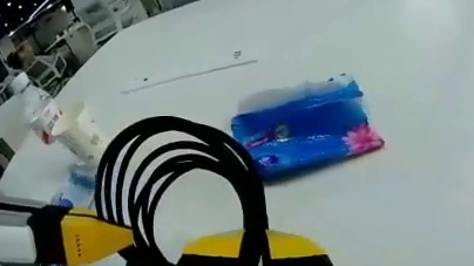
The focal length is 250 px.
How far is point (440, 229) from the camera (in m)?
0.146
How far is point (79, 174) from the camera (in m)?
0.288
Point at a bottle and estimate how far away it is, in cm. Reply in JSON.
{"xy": [42, 113], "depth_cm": 27.5}
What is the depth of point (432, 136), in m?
0.211
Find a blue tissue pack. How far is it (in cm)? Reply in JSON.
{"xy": [303, 127], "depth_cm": 24.2}
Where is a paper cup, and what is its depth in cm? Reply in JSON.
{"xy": [76, 130], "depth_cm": 27.9}
